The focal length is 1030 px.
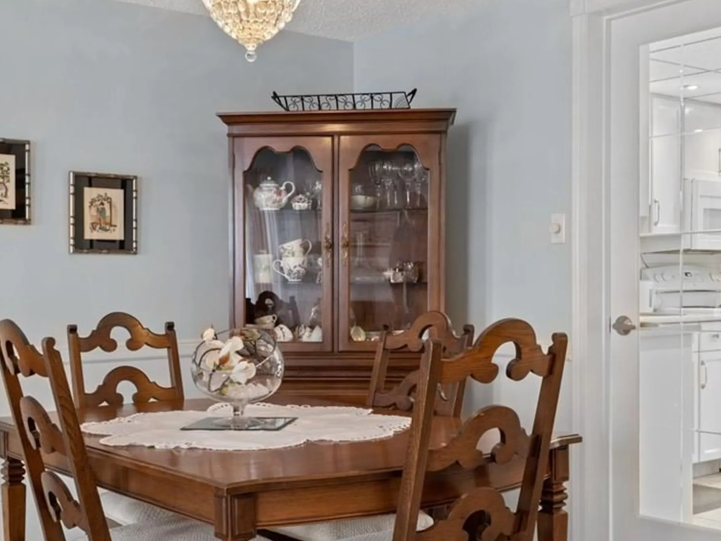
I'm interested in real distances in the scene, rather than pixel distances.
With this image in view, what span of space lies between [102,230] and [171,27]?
3.04 feet

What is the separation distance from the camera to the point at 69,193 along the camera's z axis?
4.06m

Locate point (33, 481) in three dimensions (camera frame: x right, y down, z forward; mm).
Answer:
(-755, 488, 2356)

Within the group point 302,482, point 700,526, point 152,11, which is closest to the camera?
point 302,482

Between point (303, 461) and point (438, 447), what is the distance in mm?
271

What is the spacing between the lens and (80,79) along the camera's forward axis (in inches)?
162

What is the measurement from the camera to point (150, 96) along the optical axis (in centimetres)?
431

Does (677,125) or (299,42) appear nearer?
(677,125)

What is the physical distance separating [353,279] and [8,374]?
201 centimetres

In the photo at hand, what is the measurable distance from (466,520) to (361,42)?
3276 millimetres

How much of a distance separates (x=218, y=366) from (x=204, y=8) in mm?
2120

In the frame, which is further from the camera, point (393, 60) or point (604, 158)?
point (393, 60)

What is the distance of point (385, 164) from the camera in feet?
14.0

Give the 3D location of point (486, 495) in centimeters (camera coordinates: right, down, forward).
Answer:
(25, 44, 203)

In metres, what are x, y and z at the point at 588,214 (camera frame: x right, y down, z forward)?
(0.84, -0.21, 3.85)

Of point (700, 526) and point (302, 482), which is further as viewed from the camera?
point (700, 526)

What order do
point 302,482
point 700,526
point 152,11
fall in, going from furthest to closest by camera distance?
point 152,11
point 700,526
point 302,482

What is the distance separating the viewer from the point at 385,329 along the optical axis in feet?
13.9

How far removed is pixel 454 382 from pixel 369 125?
214 centimetres

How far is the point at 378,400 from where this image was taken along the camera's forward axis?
3.21 m

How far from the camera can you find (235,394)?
2575mm

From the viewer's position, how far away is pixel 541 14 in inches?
159

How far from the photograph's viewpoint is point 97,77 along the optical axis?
13.6 feet
